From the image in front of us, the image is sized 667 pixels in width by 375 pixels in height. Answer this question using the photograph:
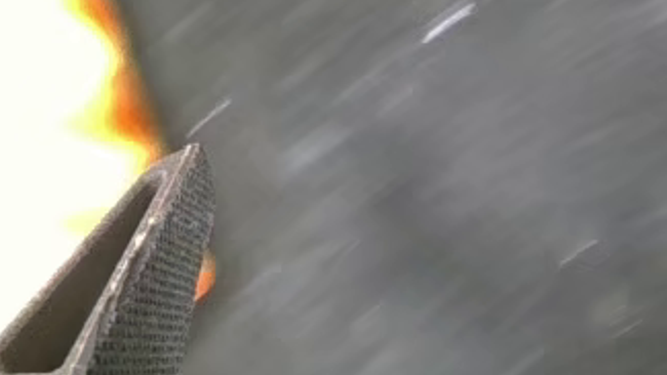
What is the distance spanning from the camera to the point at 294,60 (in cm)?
20.4

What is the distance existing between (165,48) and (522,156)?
0.115m

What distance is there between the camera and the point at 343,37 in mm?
202

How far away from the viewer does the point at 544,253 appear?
0.218 m

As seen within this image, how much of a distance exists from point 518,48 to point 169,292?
141mm

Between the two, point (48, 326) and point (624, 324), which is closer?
point (48, 326)

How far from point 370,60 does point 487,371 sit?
0.115m

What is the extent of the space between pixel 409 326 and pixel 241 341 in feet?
0.185

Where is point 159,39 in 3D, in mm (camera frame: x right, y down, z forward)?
(-51, -44, 202)

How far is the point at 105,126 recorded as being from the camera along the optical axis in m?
0.191

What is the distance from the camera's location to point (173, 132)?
20.9cm

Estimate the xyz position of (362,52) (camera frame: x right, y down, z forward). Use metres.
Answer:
(0.009, -0.041, 0.203)

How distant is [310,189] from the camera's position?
214mm

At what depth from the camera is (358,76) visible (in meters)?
0.205

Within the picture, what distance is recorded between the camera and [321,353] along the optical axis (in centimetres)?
22.8

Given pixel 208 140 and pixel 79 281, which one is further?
pixel 208 140

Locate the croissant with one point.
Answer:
(5, 164)
